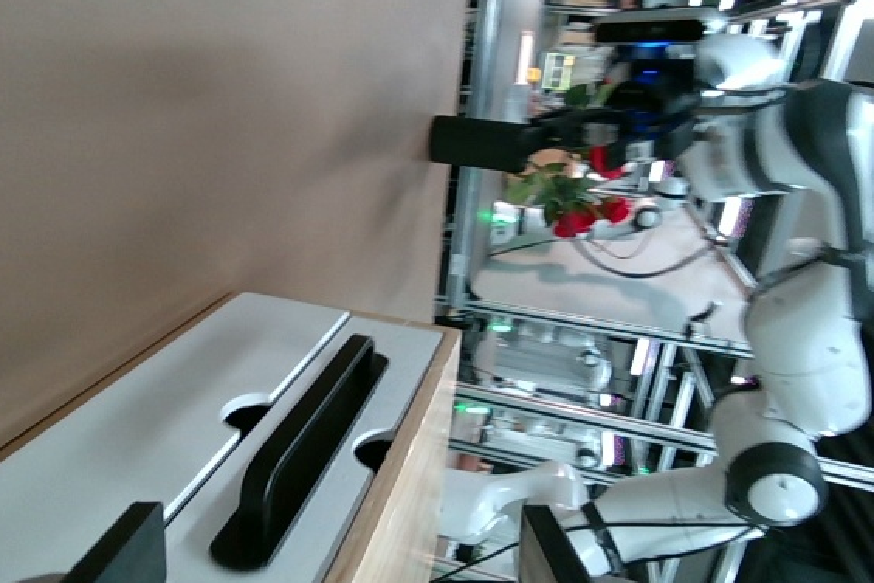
What distance along the pointing axis separates the jaws from the handle? A rough figure will do. Don't use digits. Answer: Six inches.
Does the extended centerline of the gripper come within 0.8 inches of the handle? Reply YES or NO. Answer: NO.
